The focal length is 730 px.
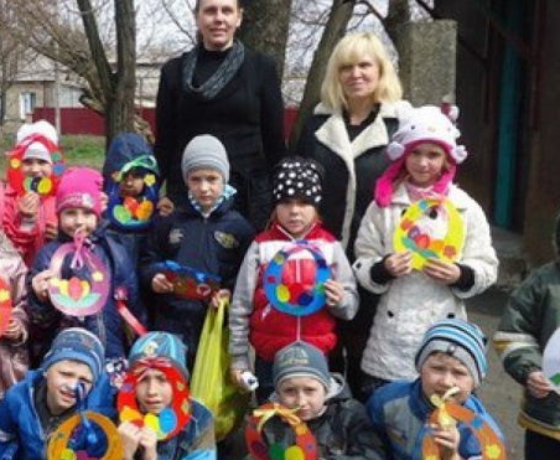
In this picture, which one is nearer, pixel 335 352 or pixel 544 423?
pixel 544 423

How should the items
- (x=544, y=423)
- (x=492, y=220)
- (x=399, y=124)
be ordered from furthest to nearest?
(x=492, y=220) > (x=399, y=124) > (x=544, y=423)

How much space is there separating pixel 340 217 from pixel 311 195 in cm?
32

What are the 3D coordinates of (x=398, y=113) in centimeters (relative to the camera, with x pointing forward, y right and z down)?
(336, 53, -52)

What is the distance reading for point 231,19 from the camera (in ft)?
11.5

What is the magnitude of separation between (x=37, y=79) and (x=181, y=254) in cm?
4847

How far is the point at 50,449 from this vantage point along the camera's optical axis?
2660 millimetres

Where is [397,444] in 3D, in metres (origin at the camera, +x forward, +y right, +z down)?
(2.86, 0.45, 0.83)

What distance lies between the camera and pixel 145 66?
976 inches

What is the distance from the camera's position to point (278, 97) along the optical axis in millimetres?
3725

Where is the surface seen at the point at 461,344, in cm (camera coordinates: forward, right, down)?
(274, 67, 42)

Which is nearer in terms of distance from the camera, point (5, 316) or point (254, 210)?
point (5, 316)

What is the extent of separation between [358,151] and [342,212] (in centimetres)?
29

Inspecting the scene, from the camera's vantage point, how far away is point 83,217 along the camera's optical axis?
10.8 ft

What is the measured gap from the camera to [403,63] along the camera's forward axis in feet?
22.0

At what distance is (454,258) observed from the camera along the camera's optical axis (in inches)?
120

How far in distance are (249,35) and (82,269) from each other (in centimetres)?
306

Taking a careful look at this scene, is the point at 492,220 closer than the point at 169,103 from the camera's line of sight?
No

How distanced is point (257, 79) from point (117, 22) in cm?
605

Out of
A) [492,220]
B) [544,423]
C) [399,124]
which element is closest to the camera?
[544,423]

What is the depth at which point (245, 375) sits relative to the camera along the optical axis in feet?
10.3

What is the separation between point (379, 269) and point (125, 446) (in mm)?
1224

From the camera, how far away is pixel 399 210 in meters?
3.15
